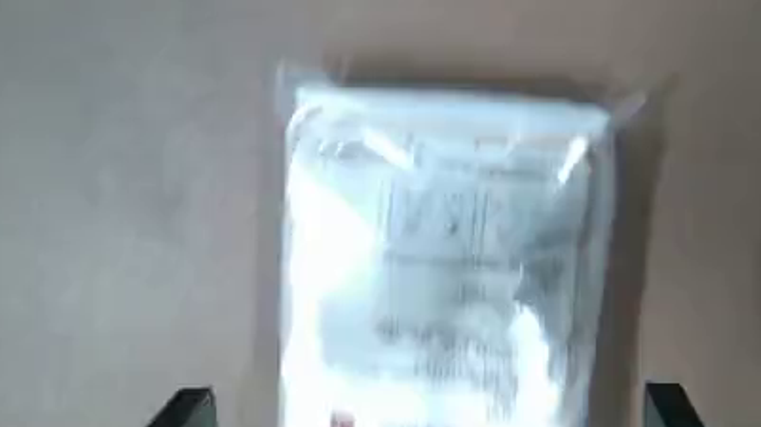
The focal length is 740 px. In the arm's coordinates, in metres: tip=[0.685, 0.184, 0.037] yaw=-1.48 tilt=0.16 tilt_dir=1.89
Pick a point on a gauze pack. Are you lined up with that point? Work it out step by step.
Gauze pack: at (437, 285)
Where the gripper would land: (451, 358)
Offset right in the picture ≈ -0.003 m
Offset up in the picture ≈ 0.017 m
Picture right, in the arm's axes = (cos(yaw), sin(yaw)) = (cos(-1.48), sin(-1.48)) = (0.091, -0.996)
Picture up, in the arm's axes = (-sin(yaw), cos(yaw)) = (0.996, 0.091)
Move = offset right * picture right + offset up * picture up = -0.003 * (0.091, -0.996) + 0.017 * (0.996, 0.091) = (0.017, 0.005) m
New position = tip + move = (0.685, 0.184) + (0.017, 0.005) = (0.702, 0.189) m
Length of the move = sqrt(0.017^2 + 0.005^2) = 0.018 m
Lined up (within 0.02 m)? 0.018 < 0.02, so yes
